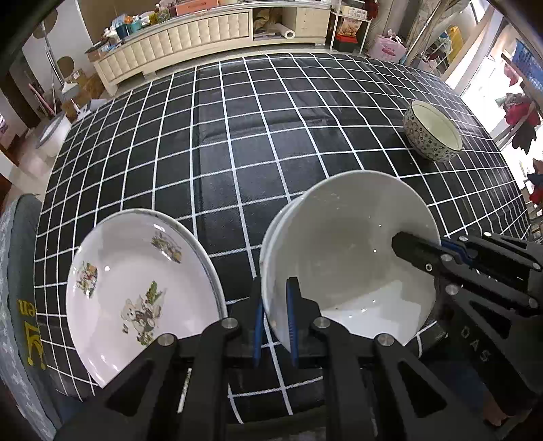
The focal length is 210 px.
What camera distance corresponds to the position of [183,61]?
103.0 cm

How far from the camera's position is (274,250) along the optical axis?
9.9 cm

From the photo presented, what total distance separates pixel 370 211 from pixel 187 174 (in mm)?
191

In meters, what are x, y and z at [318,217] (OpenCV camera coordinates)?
(0.029, -0.007, 0.131)

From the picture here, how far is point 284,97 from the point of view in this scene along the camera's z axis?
0.878 feet

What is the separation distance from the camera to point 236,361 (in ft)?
0.21

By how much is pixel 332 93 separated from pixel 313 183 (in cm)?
19.1

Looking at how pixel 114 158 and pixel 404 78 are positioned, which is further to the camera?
pixel 404 78

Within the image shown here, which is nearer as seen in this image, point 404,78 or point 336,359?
point 336,359

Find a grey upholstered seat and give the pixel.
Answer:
[20,271]

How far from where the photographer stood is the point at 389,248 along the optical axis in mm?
139

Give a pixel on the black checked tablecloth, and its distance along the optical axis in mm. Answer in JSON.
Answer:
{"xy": [237, 135], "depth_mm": 237}

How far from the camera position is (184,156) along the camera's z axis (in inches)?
8.86

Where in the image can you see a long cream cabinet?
(203, 30)

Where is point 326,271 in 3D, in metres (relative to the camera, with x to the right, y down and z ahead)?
(0.038, 0.031, 0.144)

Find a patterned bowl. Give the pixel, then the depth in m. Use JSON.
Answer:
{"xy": [433, 135], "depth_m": 0.189}

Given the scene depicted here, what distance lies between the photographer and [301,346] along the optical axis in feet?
0.22

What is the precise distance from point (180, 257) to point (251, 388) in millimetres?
131

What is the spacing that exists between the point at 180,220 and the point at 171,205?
0.072 feet

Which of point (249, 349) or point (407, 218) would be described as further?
point (407, 218)

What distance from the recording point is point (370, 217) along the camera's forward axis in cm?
13.9
